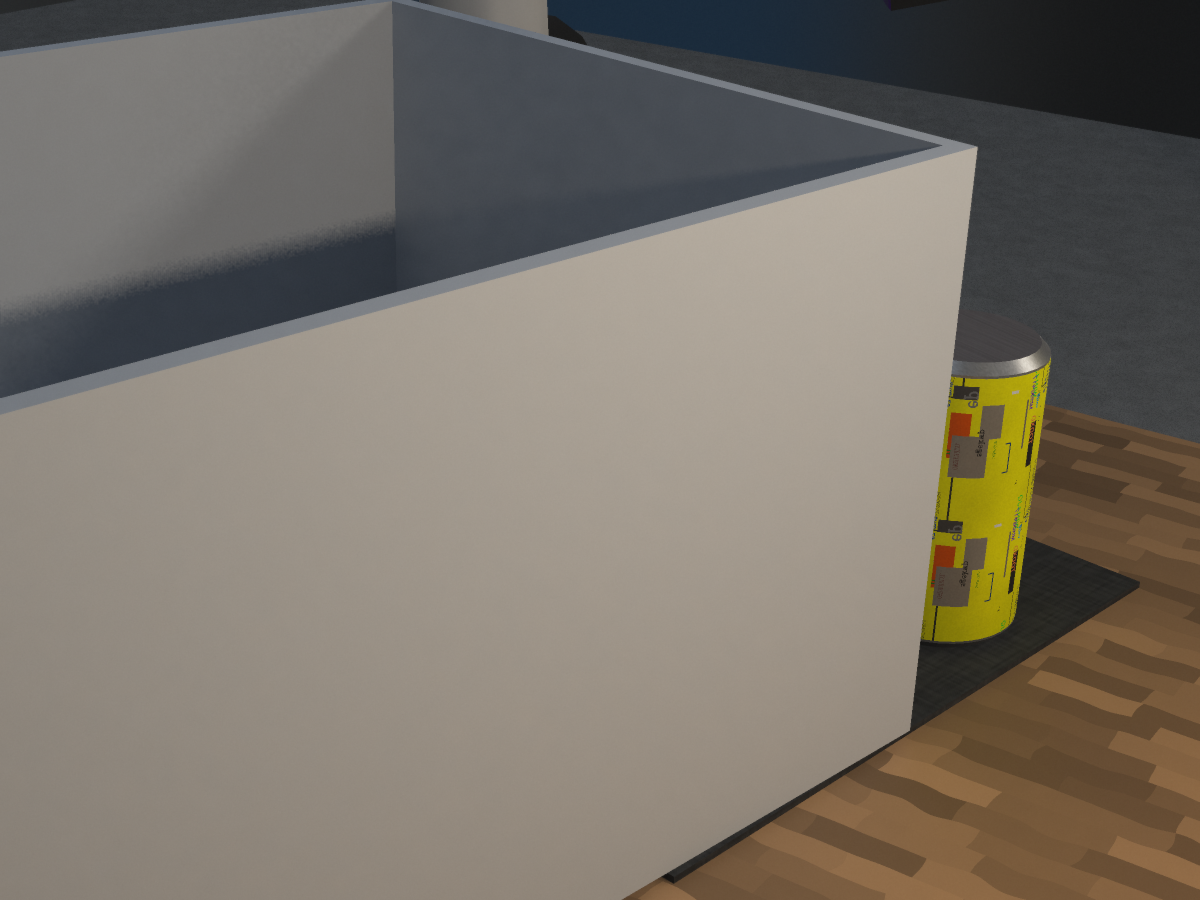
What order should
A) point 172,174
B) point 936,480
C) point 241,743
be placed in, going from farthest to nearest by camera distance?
point 172,174, point 936,480, point 241,743

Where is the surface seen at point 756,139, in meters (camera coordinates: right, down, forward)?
(0.055, -0.109, 0.657)

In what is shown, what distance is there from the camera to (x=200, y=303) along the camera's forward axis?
76.5 cm

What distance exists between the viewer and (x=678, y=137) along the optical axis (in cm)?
68.4

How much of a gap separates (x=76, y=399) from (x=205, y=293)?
0.38m

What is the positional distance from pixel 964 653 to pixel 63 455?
0.44m

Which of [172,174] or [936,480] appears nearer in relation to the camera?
[936,480]

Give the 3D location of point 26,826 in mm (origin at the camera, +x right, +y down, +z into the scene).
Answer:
(-129, 85, 422)

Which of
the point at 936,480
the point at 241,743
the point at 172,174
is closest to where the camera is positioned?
the point at 241,743

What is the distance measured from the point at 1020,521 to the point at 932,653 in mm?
63

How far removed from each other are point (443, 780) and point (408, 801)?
0.040 ft

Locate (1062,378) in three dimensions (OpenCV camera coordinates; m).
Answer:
(0.843, -0.130, 3.416)

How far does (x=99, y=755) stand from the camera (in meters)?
0.43

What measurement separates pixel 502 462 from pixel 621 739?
118 mm

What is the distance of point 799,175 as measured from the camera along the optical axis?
2.122 ft

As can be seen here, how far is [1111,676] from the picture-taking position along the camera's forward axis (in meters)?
0.73

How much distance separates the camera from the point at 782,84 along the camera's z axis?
17.858 ft

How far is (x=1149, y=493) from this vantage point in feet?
2.92

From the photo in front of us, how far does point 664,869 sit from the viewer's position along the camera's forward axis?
0.61 metres

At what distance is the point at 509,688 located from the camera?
524 mm

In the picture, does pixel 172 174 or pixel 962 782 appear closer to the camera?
pixel 962 782

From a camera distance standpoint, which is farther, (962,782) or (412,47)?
(412,47)

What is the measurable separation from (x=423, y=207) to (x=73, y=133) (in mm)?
161
